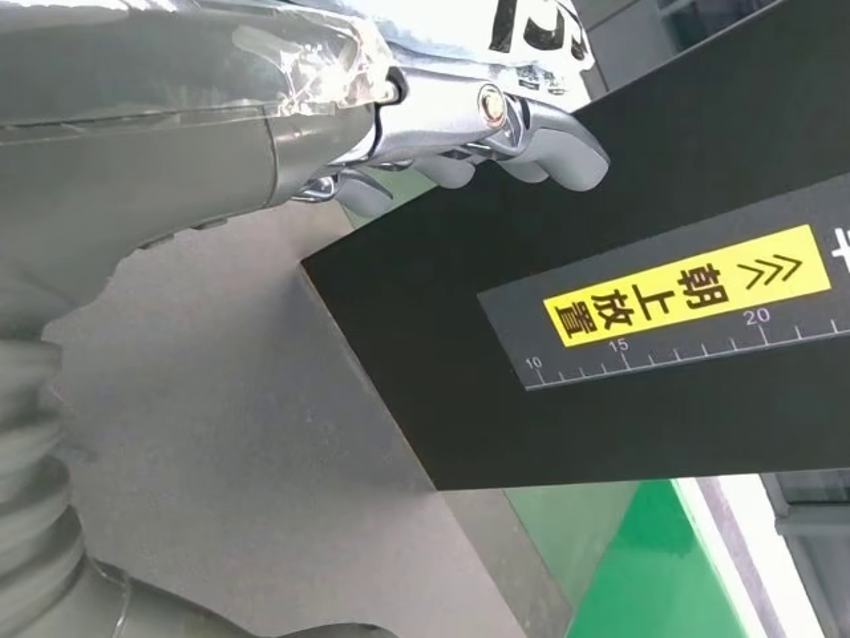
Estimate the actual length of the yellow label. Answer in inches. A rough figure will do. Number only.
3
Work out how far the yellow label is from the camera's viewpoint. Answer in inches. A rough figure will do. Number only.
6
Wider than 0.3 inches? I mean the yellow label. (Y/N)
Y
